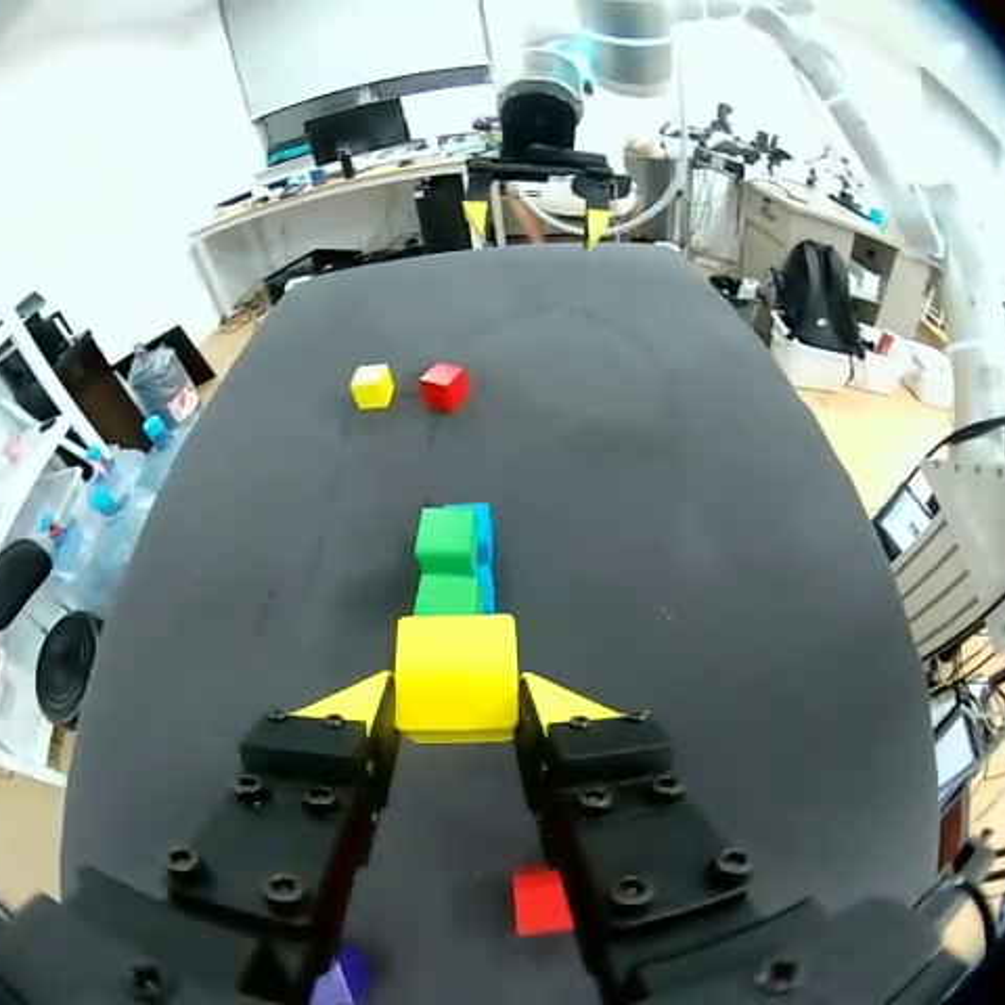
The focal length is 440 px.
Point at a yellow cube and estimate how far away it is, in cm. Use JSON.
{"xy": [453, 673], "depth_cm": 10.3}
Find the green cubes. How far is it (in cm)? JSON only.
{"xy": [444, 547], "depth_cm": 23.6}
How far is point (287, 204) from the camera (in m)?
1.87
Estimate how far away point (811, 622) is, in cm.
22.1
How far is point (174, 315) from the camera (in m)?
2.08
